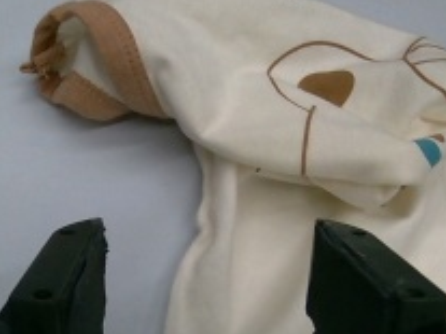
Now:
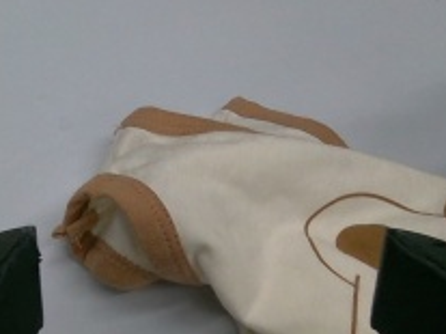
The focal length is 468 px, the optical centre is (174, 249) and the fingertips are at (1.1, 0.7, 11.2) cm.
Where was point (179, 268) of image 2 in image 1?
[139, 83]
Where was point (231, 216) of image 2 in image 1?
[193, 44]
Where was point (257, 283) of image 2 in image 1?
[216, 108]
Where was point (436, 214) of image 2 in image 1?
[394, 59]
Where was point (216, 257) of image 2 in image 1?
[175, 73]
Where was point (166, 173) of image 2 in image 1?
out of view
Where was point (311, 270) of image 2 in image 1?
[269, 100]
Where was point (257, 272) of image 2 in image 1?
[217, 100]
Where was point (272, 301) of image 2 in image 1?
[230, 123]
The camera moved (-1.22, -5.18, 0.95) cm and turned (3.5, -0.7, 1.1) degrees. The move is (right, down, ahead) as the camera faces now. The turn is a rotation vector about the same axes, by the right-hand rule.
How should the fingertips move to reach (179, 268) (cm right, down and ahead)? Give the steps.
Match in image 1: (139, 83)
Lens distortion: small
Without the rotation = (139, 83) rotated by (-3.5, 0.7, -1.1) degrees = (143, 115)
Parallax in y = 115 - 268 = -153 px
Pixels from centre = 115 - 249 = -134 px
Depth = (focal length * move down - pixels from centre * move ahead) / parallax = (468 * (-5.18) - (-134) * 0.95) / (-153) = (-2424.24 - (-127.3)) / (-153) = -2296.94 / (-153) = 15.0 cm
Right of the camera = (x - centre x) * depth / focal length = (179 - 174) * 15.0 / 468 = 0.2 cm
Down from the camera = (y - centre y) * depth / focal length = (268 - 249) * 15.0 / 468 = 0.6 cm
From the fingertips = (right, down, depth) - fingertips = (0.2, 0.6, 15.0) - (1.1, 0.7, 11.2) = (-0.9, -0.1, 3.8) cm
Between the fingers? no
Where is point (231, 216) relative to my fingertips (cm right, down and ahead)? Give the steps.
Match in image 1: (193, 44)
Lens distortion: small
Without the rotation = (193, 44) rotated by (-3.5, 0.7, -1.1) degrees = (195, 77)
Parallax in y = 77 - 216 = -139 px
Pixels from centre = 77 - 249 = -172 px
Depth = (focal length * move down - pixels from centre * move ahead) / parallax = (468 * (-5.18) - (-172) * 0.95) / (-139) = (-2424.24 - (-163.4)) / (-139) = -2260.84 / (-139) = 16.3 cm
Right of the camera = (x - centre x) * depth / focal length = (231 - 174) * 16.3 / 468 = 2.0 cm
Down from the camera = (y - centre y) * depth / focal length = (216 - 249) * 16.3 / 468 = -1.1 cm
From the fingertips = (right, down, depth) - fingertips = (2.0, -1.1, 16.3) - (1.1, 0.7, 11.2) = (0.9, -1.8, 5.1) cm
Between the fingers? no
